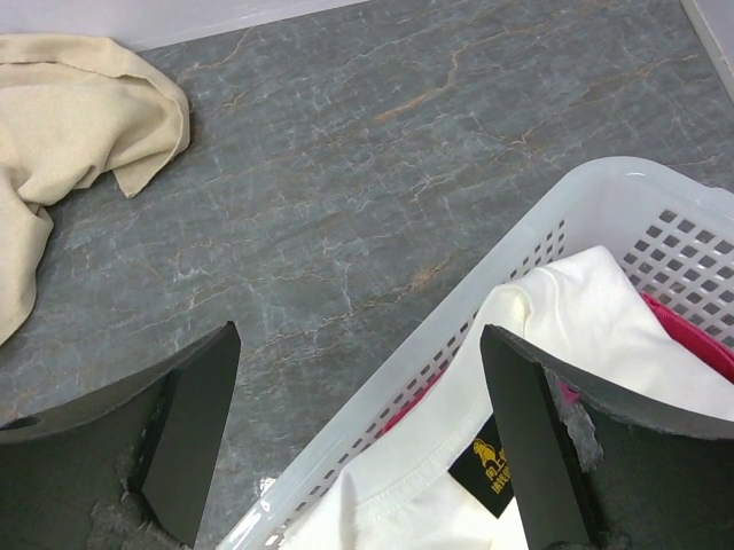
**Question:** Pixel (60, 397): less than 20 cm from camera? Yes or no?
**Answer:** No.

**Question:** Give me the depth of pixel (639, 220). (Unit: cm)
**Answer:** 25.7 cm.

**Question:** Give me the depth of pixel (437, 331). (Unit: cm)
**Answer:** 23.1 cm.

